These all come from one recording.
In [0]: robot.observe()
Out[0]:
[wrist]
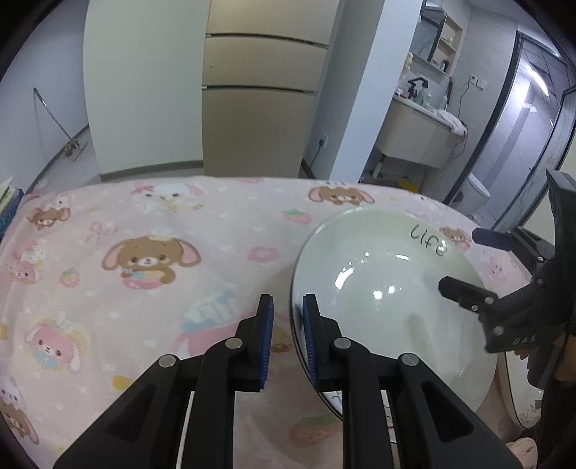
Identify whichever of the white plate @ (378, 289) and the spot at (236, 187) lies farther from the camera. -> The spot at (236, 187) is deeper.
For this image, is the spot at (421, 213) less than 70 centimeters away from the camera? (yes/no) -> yes
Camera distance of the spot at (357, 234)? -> Estimated at 19.9 centimeters.
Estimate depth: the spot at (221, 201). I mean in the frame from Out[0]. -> Depth: 23.1 centimeters.
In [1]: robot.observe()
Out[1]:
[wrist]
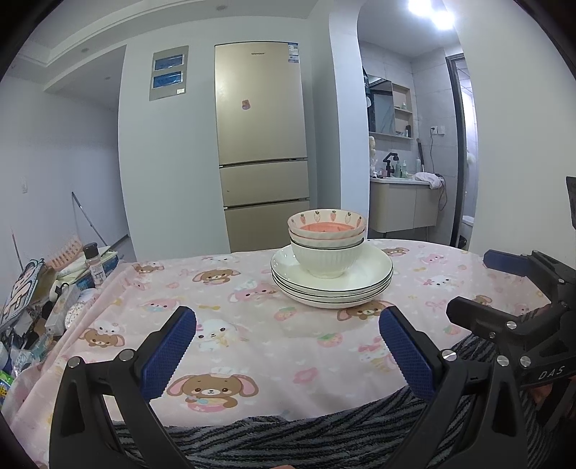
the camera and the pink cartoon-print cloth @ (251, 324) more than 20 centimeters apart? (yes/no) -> yes
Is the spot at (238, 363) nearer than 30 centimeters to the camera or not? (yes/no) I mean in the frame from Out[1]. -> yes
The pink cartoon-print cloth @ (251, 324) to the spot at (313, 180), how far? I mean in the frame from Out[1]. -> Approximately 172.5 centimeters.
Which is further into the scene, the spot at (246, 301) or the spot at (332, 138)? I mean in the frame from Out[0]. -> the spot at (332, 138)
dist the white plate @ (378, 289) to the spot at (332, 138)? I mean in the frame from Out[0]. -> Roughly 131.1 centimeters in a straight line.
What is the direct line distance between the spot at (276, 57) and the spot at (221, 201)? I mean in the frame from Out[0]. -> About 85.7 centimeters.
